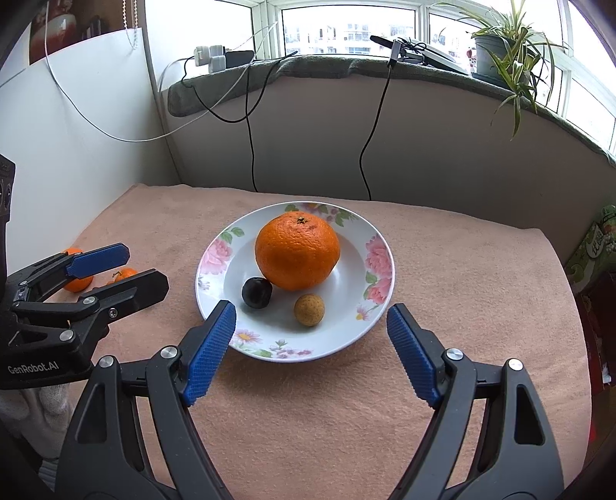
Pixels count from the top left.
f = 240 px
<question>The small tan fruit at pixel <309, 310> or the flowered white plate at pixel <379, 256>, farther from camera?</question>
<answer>the flowered white plate</answer>
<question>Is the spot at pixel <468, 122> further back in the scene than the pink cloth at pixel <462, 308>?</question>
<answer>yes</answer>
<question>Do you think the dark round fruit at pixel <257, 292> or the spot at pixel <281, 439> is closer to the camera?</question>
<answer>the spot at pixel <281, 439></answer>
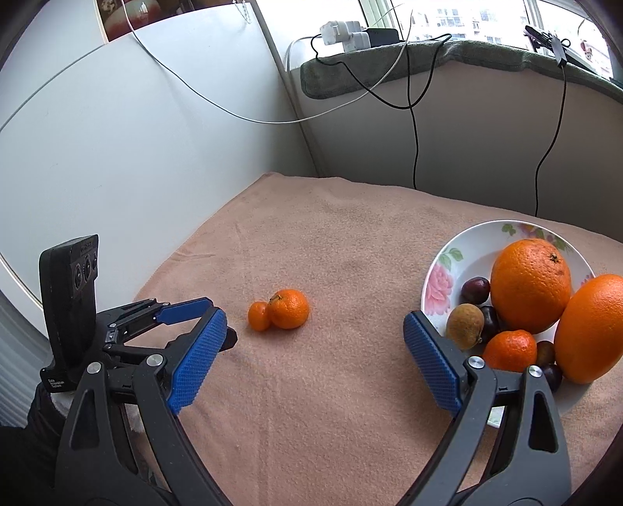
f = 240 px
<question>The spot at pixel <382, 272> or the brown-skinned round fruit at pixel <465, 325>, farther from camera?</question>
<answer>the spot at pixel <382, 272></answer>
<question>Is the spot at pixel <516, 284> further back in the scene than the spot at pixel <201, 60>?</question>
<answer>no</answer>
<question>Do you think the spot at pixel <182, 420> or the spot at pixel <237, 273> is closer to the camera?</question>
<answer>the spot at pixel <182, 420></answer>
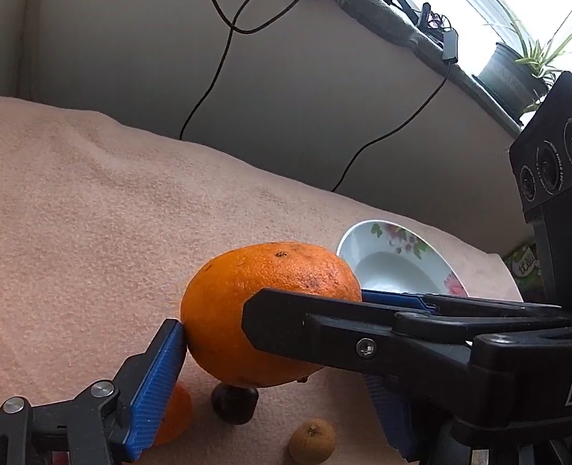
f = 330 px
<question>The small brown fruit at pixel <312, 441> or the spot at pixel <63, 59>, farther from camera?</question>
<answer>the spot at pixel <63, 59></answer>
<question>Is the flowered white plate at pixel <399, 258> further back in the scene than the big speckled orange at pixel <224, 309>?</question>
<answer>yes</answer>
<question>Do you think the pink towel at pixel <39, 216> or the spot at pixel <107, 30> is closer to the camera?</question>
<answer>the pink towel at pixel <39, 216></answer>
